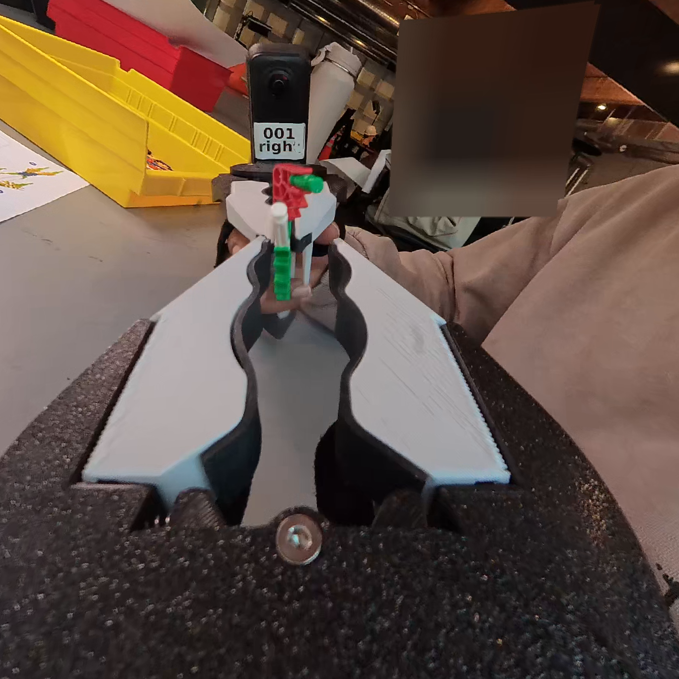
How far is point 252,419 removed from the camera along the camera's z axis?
0.075 m

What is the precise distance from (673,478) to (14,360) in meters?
0.352

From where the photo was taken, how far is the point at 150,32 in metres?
0.617

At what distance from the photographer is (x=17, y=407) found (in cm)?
19.3

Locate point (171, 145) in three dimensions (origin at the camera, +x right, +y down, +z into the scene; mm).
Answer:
(-263, -302, 558)

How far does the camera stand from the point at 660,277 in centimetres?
28.8

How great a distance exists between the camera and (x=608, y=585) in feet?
0.196

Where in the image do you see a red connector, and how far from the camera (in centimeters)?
(286, 195), 14.5 centimeters

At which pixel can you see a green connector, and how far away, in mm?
[282, 272], 148 mm

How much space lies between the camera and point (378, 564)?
0.055m

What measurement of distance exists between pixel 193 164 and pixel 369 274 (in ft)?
1.834

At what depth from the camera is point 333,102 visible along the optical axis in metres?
0.738

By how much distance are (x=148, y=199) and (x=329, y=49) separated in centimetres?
51.8

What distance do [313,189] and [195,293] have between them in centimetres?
6.9

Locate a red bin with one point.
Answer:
[138,40]

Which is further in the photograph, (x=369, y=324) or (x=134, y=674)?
(x=369, y=324)

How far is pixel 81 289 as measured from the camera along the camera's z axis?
0.913ft

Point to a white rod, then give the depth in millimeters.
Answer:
[279, 226], 139 millimeters

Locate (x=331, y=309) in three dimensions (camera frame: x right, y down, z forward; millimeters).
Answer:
(-12, -36, 413)

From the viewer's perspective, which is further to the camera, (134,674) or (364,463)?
(364,463)

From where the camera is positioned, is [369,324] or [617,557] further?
[369,324]
